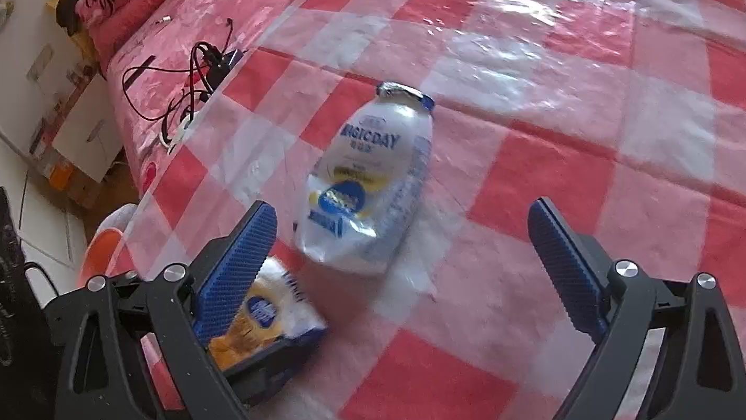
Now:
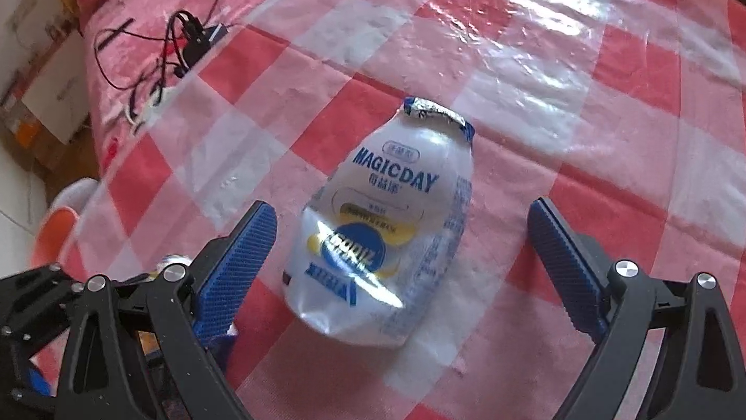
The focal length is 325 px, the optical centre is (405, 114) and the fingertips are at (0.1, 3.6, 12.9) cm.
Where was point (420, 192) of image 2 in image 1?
[387, 149]
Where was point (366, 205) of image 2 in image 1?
[351, 166]
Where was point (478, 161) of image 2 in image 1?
[440, 126]
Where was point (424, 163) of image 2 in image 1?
[389, 127]
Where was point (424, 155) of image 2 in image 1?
[388, 122]
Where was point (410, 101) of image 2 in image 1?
[380, 84]
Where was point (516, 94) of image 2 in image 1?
[473, 70]
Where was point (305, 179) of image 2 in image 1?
[309, 157]
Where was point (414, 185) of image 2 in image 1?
[382, 145]
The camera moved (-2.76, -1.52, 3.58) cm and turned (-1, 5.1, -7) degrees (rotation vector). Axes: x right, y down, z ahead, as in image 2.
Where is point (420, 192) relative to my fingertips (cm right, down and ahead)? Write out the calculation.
Match in image 1: (387, 149)
Lens distortion: small
With the camera's turn undone = (387, 149) rotated by (1, -5.1, 7) degrees = (354, 139)
Shift in x = 354 − 420 = -66 px
Pixels from centre = 354 − 405 = -51 px
Depth = (focal length × move right − pixels from centre × move ahead) ÷ shift = (325 × (-2.76) − (-51) × 3.58) ÷ (-66) = (-897 − (-182.58)) ÷ (-66) = -714.42 ÷ (-66) = 10.8 cm
Right of the camera = (x − centre x) × depth ÷ focal length = (420 − 405) × 10.8 ÷ 325 = 0.5 cm
Down from the camera = (y − centre y) × depth ÷ focal length = (192 − 114) × 10.8 ÷ 325 = 2.6 cm
Offset = (right, down, depth) − fingertips = (0.5, 2.6, 10.8) − (0.1, 3.6, 12.9) = (0.4, -1.0, -2.1) cm
Between the fingers? maybe
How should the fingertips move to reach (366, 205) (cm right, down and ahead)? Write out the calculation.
Match in image 1: (351, 166)
Lens distortion: small
With the camera's turn undone = (351, 166) rotated by (1, -5.1, 7) degrees = (315, 152)
Shift in y = 152 − 205 = -53 px
Pixels from centre = 152 − 114 = 38 px
Depth = (focal length × move down − pixels from centre × move ahead) ÷ shift = (325 × (-1.52) − 38 × 3.58) ÷ (-53) = (-494 − 136.04) ÷ (-53) = -630.04 ÷ (-53) = 11.9 cm
Right of the camera ≈ -1.5 cm
Down from the camera ≈ 3.5 cm
Offset = (right, down, depth) − fingertips = (-1.5, 3.5, 11.9) − (0.1, 3.6, 12.9) = (-1.6, -0.1, -1.0) cm
Between the fingers? yes
